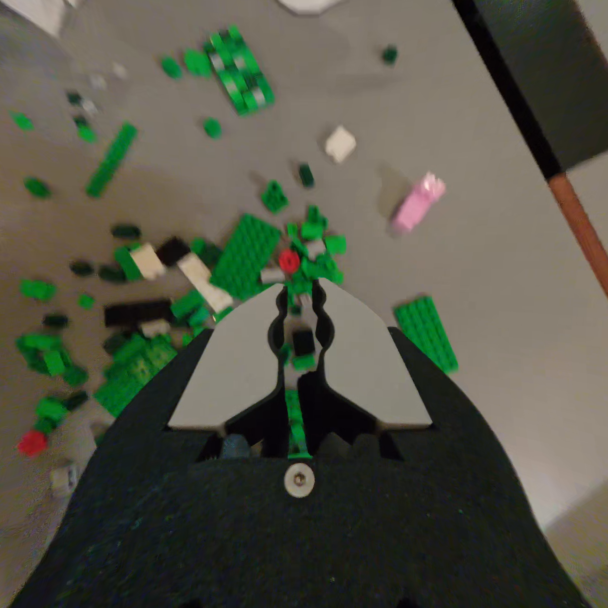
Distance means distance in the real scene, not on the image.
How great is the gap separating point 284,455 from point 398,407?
0.512 ft

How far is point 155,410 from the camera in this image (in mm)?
67

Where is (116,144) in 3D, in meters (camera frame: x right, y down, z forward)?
(-0.145, -0.123, 0.197)

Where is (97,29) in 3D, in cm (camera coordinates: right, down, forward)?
(-16.6, -22.1, 20.6)

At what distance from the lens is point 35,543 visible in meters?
0.18

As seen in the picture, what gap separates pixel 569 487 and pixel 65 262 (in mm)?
443

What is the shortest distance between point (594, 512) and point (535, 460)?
0.218 ft

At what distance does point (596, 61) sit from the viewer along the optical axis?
0.780 ft

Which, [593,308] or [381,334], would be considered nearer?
[381,334]

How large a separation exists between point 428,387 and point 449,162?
22.8 centimetres

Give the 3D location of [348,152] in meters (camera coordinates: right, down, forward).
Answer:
(0.037, -0.127, 0.214)

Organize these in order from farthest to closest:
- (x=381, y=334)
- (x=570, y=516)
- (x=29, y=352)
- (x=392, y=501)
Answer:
(x=570, y=516) > (x=29, y=352) > (x=381, y=334) > (x=392, y=501)

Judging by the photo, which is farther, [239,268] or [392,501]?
[239,268]

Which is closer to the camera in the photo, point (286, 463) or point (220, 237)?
point (286, 463)

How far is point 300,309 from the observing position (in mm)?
202

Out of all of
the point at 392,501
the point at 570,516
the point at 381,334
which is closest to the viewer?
the point at 392,501

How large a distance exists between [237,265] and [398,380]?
15.4 cm

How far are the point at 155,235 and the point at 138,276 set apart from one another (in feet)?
0.12

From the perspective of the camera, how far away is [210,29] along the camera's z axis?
0.21m

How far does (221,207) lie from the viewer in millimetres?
205

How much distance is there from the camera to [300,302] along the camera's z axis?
0.20 metres

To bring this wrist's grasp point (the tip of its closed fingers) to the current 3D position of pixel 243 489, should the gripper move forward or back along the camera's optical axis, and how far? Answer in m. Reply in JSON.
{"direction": "back", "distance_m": 0.096}

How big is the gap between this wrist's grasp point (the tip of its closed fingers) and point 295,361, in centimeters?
7.7

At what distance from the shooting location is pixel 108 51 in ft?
0.67

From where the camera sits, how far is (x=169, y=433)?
0.203 ft

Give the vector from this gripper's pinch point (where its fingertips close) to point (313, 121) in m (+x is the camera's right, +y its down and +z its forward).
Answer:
(0.009, -0.144, 0.071)

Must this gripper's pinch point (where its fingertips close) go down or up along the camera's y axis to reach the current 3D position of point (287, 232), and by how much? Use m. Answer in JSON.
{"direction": "up", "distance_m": 0.048}
